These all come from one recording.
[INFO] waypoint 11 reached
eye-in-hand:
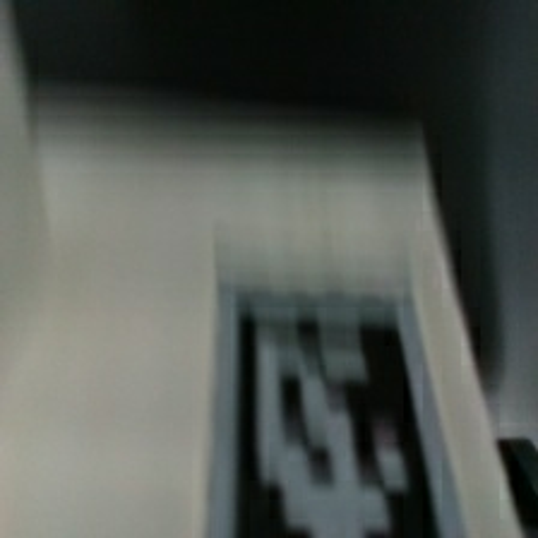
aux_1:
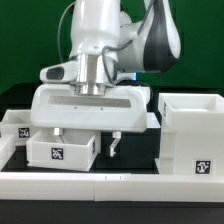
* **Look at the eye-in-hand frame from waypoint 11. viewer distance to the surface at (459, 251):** 2.7 inches
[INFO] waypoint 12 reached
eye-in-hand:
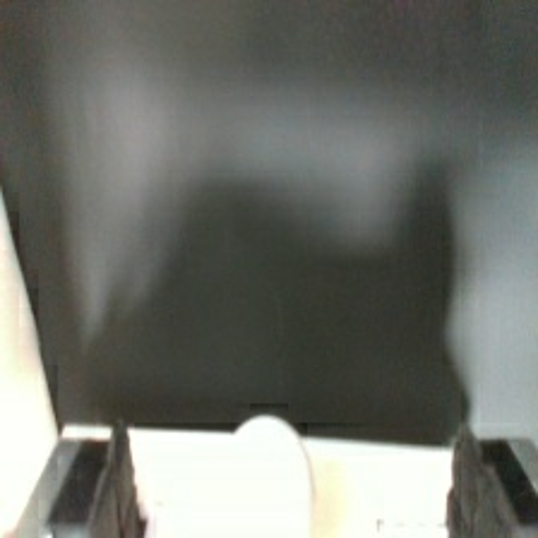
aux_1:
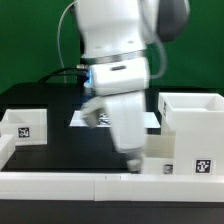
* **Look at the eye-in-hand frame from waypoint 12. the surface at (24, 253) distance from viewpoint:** 3.7 inches
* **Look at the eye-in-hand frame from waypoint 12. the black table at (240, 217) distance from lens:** 3.5 inches
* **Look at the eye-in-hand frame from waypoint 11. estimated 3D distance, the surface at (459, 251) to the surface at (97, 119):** 2.5 inches
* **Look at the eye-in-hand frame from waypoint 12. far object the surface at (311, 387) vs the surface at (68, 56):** The surface at (311, 387)
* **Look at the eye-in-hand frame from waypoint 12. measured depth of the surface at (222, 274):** 3.7 inches
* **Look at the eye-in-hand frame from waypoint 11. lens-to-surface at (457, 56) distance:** 2.2 inches
